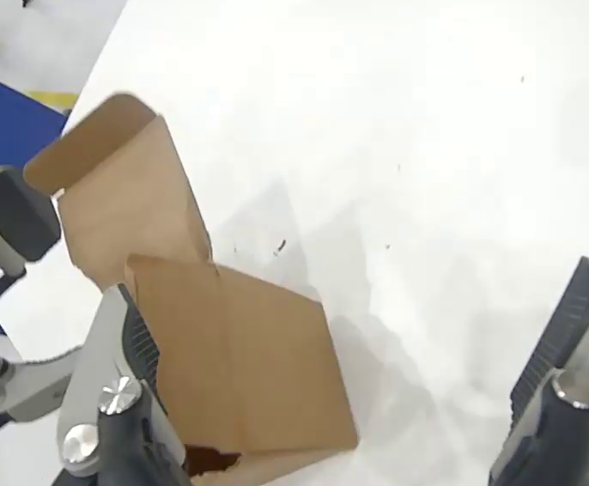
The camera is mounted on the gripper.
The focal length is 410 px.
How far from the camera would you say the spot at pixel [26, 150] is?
1121 mm

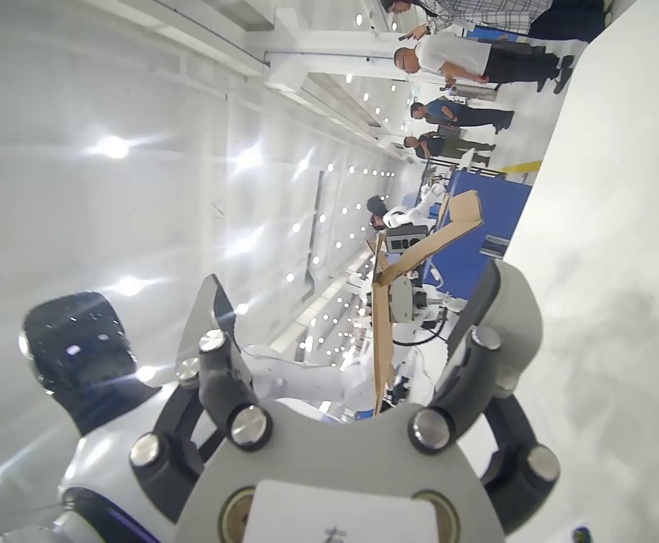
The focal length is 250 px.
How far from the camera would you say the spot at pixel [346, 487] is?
47 mm

